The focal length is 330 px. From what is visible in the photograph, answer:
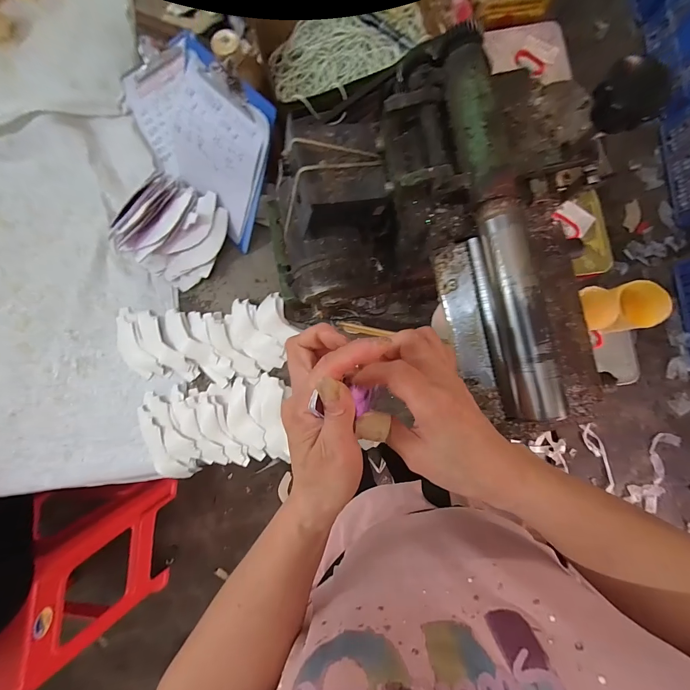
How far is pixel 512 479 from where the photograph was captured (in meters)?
0.203

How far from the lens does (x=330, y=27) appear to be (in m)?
0.436

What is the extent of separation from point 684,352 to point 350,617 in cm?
152.9

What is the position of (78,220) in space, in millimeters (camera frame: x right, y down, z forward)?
(-449, -209, 558)

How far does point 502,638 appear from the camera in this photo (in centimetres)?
17.6

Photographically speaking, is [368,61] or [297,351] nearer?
[297,351]

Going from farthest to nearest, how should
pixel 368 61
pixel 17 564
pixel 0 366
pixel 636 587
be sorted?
pixel 17 564
pixel 0 366
pixel 368 61
pixel 636 587

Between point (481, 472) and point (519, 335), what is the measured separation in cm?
11.9

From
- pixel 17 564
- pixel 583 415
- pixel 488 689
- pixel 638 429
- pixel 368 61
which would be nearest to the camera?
pixel 488 689

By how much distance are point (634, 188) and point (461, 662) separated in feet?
5.273

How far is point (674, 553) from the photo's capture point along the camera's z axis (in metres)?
0.200

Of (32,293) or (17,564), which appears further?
(17,564)

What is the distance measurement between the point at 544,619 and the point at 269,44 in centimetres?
68.5

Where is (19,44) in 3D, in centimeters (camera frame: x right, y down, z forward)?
(-57.6, -53.1, 58.7)

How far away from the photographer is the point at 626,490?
3.778 ft

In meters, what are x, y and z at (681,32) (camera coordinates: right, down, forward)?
(1.147, -1.064, 1.130)

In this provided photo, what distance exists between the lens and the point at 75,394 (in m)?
0.533

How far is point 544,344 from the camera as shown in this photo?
25.5cm

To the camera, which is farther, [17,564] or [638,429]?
[638,429]

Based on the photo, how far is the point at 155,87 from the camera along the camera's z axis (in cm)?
54.9

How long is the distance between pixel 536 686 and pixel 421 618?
0.062 metres

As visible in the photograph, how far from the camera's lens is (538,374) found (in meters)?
0.259

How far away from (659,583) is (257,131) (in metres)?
0.533
